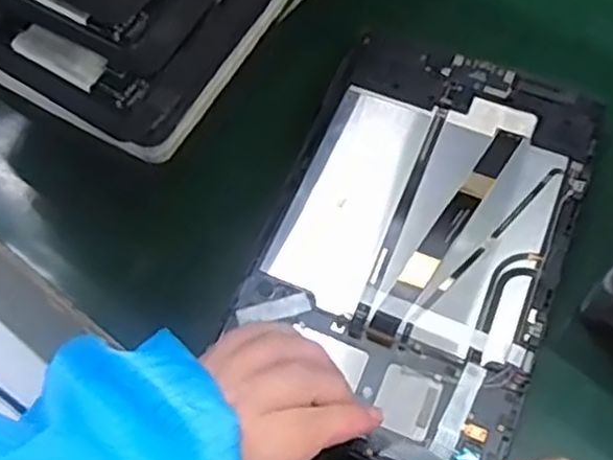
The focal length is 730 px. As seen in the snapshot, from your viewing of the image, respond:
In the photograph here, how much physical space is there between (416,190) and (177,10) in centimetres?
16.3

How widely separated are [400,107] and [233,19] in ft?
0.387

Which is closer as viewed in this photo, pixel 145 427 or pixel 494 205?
pixel 145 427

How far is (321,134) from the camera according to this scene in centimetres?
41.9

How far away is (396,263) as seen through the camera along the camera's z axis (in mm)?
380

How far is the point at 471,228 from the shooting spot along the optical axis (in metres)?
0.391

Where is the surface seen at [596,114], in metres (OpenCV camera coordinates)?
(0.167, -0.066, 0.419)

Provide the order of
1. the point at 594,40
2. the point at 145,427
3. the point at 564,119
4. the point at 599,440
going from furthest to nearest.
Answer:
the point at 594,40, the point at 564,119, the point at 599,440, the point at 145,427

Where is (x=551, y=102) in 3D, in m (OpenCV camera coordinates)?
(0.142, -0.073, 0.422)

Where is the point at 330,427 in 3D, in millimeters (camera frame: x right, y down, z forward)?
(10, 82, 304)

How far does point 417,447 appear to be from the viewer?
33.4cm

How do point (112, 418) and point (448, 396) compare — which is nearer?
point (112, 418)

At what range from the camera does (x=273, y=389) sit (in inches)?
11.86

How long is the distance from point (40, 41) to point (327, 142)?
6.39 inches

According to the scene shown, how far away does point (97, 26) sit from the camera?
29.1 cm

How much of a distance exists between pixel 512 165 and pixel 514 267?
63 mm

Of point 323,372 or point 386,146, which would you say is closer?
point 323,372

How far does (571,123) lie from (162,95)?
231 mm

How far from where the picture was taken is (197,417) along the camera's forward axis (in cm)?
27.4

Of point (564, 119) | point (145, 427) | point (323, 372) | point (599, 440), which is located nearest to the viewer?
point (145, 427)

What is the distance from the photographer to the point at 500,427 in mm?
339

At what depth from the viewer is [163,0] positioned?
0.296 m

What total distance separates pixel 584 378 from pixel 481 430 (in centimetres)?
7.4
